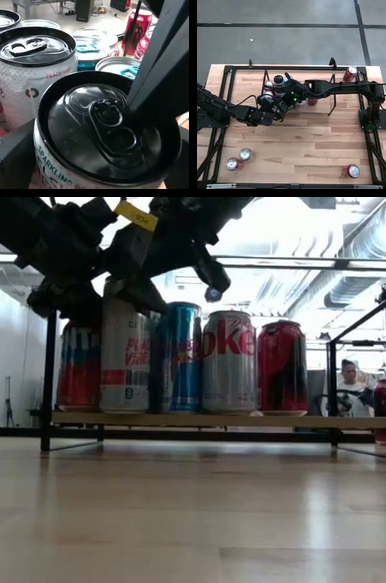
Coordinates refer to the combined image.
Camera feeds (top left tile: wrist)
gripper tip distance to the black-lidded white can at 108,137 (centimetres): 4.1
